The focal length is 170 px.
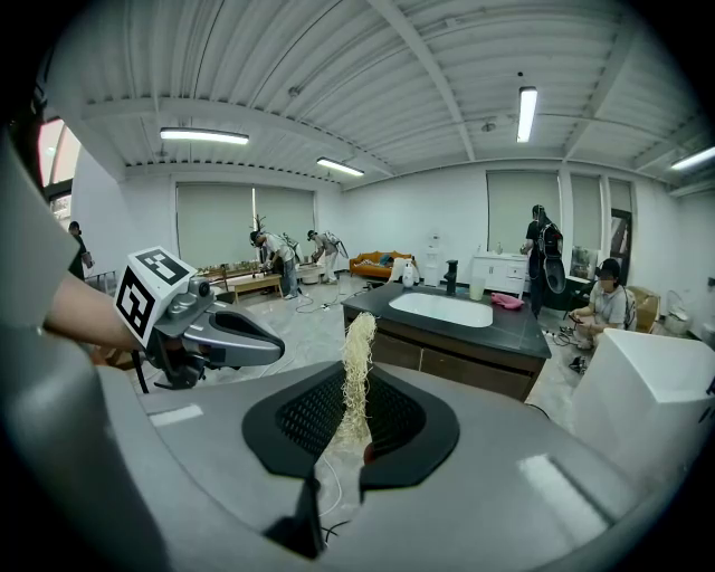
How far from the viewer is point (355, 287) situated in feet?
12.354

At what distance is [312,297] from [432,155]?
153.51 inches

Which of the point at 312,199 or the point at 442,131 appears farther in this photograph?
the point at 312,199

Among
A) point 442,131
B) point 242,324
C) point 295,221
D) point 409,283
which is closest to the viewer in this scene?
point 242,324

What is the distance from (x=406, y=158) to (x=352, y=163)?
4.038 feet

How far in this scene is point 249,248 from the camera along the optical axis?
3.574 m

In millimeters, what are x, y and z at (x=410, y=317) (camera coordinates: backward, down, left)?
(-623, 144, -201)

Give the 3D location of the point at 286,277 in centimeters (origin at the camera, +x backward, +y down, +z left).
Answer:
(-311.9, -5.3, 138.2)

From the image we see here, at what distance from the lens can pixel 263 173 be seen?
335.7 cm

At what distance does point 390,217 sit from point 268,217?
310.6 cm

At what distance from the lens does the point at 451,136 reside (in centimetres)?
214.9

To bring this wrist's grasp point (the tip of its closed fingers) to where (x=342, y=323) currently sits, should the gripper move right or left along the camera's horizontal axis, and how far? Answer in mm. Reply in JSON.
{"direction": "left", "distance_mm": 198}

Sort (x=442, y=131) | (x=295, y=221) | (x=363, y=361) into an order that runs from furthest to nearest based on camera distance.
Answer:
(x=295, y=221), (x=442, y=131), (x=363, y=361)

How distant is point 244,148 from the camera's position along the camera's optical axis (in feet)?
7.452

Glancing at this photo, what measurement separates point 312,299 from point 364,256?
2.168 meters

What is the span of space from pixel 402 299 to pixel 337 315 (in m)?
1.712

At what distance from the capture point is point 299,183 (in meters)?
4.089

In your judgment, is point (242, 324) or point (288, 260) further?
point (288, 260)

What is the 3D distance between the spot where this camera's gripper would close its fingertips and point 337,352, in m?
1.606

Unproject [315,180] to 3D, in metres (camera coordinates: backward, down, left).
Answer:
(-4.389, -2.883, 1.226)

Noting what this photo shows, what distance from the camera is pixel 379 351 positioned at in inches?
27.59

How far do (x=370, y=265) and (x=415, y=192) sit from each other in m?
2.114

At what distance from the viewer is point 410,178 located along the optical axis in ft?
12.120

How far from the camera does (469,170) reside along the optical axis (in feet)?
9.315

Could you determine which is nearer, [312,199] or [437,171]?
[437,171]

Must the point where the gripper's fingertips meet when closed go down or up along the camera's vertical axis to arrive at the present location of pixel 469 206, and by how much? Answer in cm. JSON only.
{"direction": "up", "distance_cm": 162.9}

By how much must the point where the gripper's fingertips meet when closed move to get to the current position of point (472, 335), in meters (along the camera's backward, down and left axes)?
(-0.354, 0.122, -0.366)
